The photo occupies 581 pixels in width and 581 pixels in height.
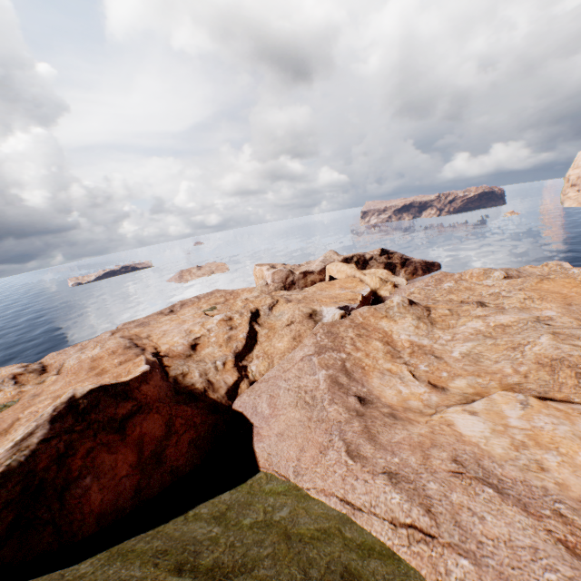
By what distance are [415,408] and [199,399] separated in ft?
60.7

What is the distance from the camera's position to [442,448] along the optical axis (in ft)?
54.1

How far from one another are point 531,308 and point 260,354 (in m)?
31.2

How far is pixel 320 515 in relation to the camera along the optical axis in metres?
14.9

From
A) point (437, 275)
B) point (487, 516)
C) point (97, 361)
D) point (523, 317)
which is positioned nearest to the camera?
point (487, 516)

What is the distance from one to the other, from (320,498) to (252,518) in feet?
12.7

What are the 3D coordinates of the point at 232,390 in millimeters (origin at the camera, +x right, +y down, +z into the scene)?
(-6037, 10505, 30422)

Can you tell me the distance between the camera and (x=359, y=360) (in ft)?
89.1

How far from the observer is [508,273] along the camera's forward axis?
51.2 metres

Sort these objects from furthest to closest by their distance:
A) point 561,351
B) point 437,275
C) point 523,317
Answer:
point 437,275 > point 523,317 > point 561,351

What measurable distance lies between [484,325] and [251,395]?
82.1ft

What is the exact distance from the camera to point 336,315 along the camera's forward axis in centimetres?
3712

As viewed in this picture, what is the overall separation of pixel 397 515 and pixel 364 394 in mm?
9524

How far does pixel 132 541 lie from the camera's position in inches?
499

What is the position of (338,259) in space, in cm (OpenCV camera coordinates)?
(1280, -841, 7800)

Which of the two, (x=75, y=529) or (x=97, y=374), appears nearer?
(x=75, y=529)

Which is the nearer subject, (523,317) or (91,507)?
(91,507)

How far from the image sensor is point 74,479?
14.1m

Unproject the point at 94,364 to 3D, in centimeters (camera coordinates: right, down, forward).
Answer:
(-2178, 824, 3234)

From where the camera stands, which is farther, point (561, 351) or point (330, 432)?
point (561, 351)

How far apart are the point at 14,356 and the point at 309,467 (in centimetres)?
9078

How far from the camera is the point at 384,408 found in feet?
70.1

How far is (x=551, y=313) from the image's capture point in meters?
29.8
